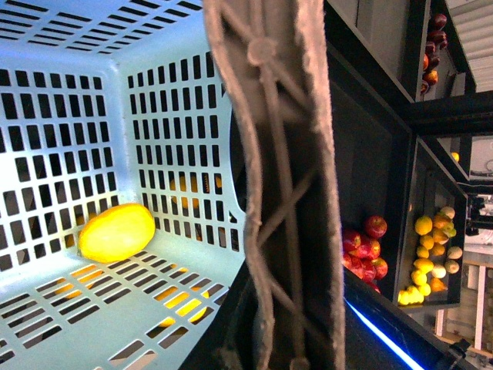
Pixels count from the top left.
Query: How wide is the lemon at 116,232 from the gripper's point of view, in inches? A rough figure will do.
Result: A gripper closing on the lemon at 116,232 needs an opening of about 2 inches.
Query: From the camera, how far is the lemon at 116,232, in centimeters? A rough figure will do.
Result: Relative to the camera, the lemon at 116,232 sits at a depth of 31 centimeters.
